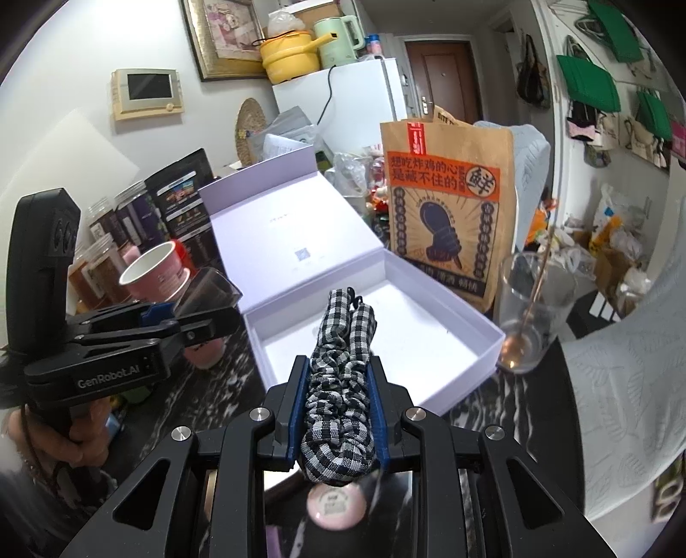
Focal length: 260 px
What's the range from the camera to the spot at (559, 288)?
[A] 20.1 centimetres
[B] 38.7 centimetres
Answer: [A]
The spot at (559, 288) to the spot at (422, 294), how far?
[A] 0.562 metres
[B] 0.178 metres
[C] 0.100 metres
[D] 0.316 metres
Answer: [B]
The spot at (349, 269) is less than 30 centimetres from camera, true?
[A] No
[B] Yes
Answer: [A]
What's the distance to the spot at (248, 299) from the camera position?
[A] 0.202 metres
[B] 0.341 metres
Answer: [B]
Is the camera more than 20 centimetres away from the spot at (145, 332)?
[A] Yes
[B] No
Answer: [B]
